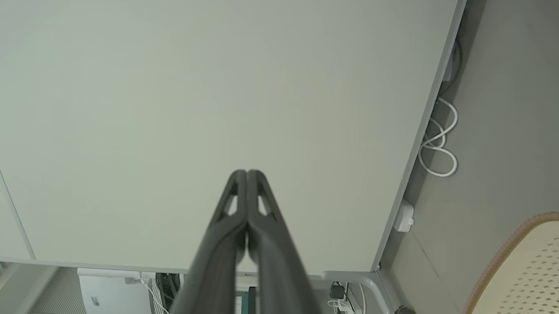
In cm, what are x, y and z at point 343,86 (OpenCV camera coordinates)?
(15.2, -17.0, 70.4)

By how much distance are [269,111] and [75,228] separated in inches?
28.25

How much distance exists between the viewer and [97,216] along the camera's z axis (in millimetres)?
816

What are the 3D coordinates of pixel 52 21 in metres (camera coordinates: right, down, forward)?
(-0.498, -0.301, 0.570)

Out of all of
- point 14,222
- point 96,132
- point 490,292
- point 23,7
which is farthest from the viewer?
point 14,222

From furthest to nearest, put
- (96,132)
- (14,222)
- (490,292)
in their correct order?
1. (14,222)
2. (96,132)
3. (490,292)

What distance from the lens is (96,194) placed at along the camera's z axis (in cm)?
77.8

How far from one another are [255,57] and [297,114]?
6.77 inches

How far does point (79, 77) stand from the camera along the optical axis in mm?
630

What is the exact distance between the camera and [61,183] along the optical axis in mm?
753

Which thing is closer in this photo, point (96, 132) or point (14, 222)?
point (96, 132)

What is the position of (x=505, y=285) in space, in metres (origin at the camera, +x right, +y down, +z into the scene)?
(0.340, 0.194, 0.442)

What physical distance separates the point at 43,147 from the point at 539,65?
1.124 metres

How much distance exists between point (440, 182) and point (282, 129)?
0.451 m

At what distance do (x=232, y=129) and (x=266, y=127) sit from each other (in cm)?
8.7

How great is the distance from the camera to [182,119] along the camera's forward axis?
2.312ft

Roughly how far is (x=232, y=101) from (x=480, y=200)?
2.003 ft

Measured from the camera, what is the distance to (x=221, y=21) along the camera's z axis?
0.613 metres

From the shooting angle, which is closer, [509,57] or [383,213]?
[509,57]

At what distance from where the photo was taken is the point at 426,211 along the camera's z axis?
33.50 inches

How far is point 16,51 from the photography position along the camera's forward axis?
0.584 m

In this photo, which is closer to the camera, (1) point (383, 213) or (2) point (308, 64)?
(2) point (308, 64)

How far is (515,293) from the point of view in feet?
1.475
